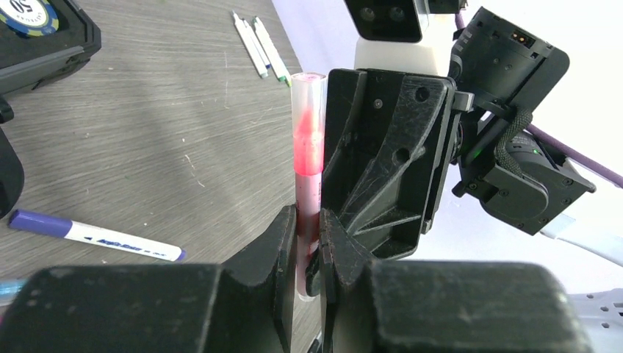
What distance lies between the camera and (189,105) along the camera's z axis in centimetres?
36.0

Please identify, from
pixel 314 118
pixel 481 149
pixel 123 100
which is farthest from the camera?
pixel 123 100

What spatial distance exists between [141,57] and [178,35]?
0.075m

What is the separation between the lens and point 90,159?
0.825 ft

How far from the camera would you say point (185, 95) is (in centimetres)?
35.9

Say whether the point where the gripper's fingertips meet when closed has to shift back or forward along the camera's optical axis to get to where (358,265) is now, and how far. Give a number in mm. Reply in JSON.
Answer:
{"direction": "back", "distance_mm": 69}

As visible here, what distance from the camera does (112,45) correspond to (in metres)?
0.300

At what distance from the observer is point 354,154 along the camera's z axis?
19.1 centimetres

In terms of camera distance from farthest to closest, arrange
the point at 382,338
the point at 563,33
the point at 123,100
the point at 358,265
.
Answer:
the point at 563,33, the point at 123,100, the point at 358,265, the point at 382,338

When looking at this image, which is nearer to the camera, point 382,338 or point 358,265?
point 382,338

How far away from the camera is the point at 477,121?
0.814 ft

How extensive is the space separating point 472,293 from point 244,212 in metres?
0.360

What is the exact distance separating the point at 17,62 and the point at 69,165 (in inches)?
3.12

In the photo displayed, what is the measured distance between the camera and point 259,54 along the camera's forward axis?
20.23 inches

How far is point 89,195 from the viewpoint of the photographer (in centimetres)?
24.3

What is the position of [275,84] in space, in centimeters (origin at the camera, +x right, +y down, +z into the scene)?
(-6.0, -15.9, 54.0)

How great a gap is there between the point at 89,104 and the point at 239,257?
0.258 m

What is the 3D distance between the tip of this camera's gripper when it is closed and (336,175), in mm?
42

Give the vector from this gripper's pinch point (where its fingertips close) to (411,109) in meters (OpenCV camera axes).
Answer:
(0.053, -0.053, 0.010)

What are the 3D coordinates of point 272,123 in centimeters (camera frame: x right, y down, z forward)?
(-6.1, -8.6, 49.3)

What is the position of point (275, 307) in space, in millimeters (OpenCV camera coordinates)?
(-8, 29, 72)

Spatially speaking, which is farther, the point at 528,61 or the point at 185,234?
the point at 185,234

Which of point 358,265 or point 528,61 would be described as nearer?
point 358,265

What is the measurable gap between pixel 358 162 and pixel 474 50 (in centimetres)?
11.3

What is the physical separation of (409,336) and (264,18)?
646mm

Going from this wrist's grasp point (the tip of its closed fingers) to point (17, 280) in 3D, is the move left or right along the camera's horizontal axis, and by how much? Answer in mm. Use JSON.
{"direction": "left", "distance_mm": 175}

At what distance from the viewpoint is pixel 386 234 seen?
188 millimetres
